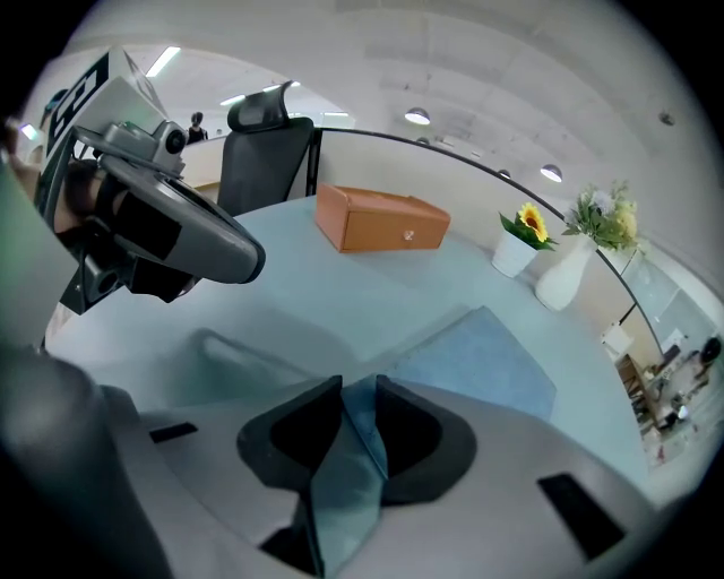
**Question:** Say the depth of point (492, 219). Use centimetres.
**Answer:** approx. 46.0 centimetres

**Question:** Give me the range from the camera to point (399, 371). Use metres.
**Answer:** approx. 0.124 metres

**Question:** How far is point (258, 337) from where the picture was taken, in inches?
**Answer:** approx. 4.9 inches

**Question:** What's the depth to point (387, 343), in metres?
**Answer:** approx. 0.148 metres

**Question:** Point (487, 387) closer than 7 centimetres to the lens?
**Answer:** no

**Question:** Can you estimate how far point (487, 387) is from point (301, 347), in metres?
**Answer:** approx. 0.159 metres

